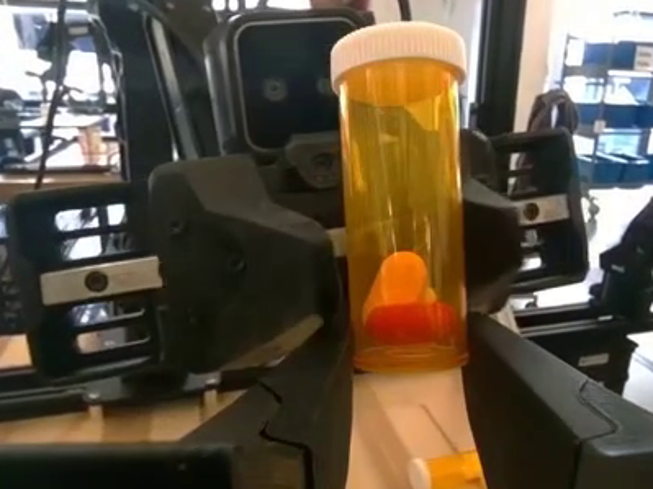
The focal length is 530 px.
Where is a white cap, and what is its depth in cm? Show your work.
Pixel: (395, 40)
Opposite edges: (330, 56), (466, 50)
Apparent size = sqrt((466 - 330)**2 + (56 - 50)**2) = 136 px
Physical size ~ 2.6 cm
Depth = focal length * physical size / apparent size = 530 * 2.6 / 136 = 10.1 cm
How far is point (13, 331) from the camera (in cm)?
219.6
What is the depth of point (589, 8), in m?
3.890
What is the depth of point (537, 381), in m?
0.073
